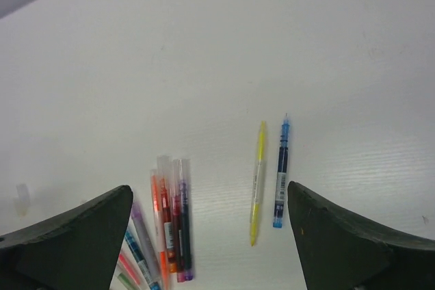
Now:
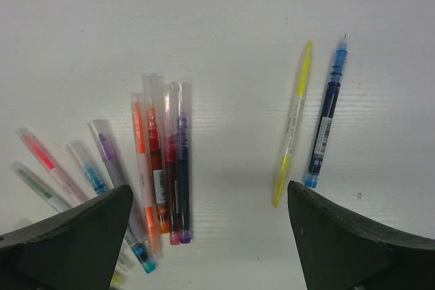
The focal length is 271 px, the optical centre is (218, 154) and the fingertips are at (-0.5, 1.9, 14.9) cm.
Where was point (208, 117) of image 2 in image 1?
[200, 182]
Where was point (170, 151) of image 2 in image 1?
[175, 208]
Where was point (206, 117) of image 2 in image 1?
[199, 182]
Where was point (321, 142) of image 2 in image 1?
[279, 191]
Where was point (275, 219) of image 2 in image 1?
[254, 256]
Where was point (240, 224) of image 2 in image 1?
[228, 263]
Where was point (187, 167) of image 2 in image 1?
[187, 219]
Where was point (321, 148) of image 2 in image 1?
[280, 195]
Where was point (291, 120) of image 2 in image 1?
[254, 177]
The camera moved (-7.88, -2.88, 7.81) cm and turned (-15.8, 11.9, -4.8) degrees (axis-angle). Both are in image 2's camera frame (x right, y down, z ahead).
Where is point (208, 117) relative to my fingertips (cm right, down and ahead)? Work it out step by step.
Same point in image 1: (200, 182)
Lens distortion: small
Corrected for the turn = (200, 182) rotated by (15.8, -11.9, 4.8) degrees = (142, 102)
Disparity in x = 142 - 208 = -66 px
Pixels from centre = 142 - 218 = -76 px
Depth = (focal length · move right - pixels from centre · move ahead) / disparity = (271 · (-7.88) - (-76) · 7.81) / (-66) = (-2135.48 - (-593.56)) / (-66) = -1541.92 / (-66) = 23.4 cm
Right of the camera = (x - centre x) · depth / focal length = (208 - 218) · 23.4 / 271 = -0.9 cm
Down from the camera = (y - centre y) · depth / focal length = (117 - 154) · 23.4 / 271 = -3.2 cm
From the fingertips = (right, down, depth) - fingertips = (-0.9, -3.2, 23.4) - (-0.5, 1.9, 14.9) = (-0.4, -5.1, 8.5) cm
Between the fingers? no
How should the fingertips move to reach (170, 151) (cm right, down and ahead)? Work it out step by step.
Same point in image 1: (175, 208)
Lens distortion: small
Corrected for the turn = (175, 208) rotated by (15.8, -11.9, 4.8) degrees = (114, 127)
Disparity in x = 114 - 170 = -56 px
Pixels from centre = 114 - 218 = -104 px
Depth = (focal length · move right - pixels from centre · move ahead) / disparity = (271 · (-7.88) - (-104) · 7.81) / (-56) = (-2135.48 - (-812.24)) / (-56) = -1323.24 / (-56) = 23.6 cm
Right of the camera = (x - centre x) · depth / focal length = (170 - 218) · 23.6 / 271 = -4.2 cm
Down from the camera = (y - centre y) · depth / focal length = (151 - 154) · 23.6 / 271 = -0.3 cm
From the fingertips = (right, down, depth) - fingertips = (-4.2, -0.3, 23.6) - (-0.5, 1.9, 14.9) = (-3.7, -2.2, 8.7) cm
Between the fingers? no
